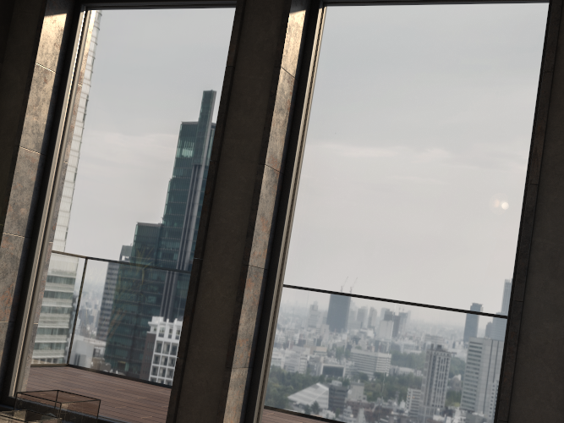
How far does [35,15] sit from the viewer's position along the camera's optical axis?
217 inches

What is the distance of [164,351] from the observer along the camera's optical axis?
486 cm

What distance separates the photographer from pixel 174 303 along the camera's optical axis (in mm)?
4895

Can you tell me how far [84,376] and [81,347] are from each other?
20cm

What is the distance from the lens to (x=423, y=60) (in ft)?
14.6

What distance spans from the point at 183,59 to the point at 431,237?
2159 millimetres

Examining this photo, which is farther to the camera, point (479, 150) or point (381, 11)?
point (381, 11)

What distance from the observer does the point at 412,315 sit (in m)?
4.19

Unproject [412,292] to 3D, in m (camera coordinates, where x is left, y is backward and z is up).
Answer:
(-0.74, -4.21, -0.46)

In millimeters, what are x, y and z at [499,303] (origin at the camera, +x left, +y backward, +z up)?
(-1187, -3988, -500)

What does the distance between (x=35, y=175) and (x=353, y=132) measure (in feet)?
7.76

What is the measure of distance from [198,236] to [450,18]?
199 cm

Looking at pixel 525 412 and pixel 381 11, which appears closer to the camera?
pixel 525 412

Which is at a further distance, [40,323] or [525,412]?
[40,323]

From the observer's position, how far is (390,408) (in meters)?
4.15

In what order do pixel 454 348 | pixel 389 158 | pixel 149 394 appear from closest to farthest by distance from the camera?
pixel 454 348 < pixel 389 158 < pixel 149 394

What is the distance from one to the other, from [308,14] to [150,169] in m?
1.47

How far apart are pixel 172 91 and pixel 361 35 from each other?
4.53 ft

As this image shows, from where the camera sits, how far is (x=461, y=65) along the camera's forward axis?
4.33 meters

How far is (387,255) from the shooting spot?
14.2 ft

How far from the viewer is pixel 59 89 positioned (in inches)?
220

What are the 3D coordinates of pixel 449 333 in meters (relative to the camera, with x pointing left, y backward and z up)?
(-0.93, -4.08, -0.68)

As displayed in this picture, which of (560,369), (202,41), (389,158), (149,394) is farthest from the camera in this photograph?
(202,41)
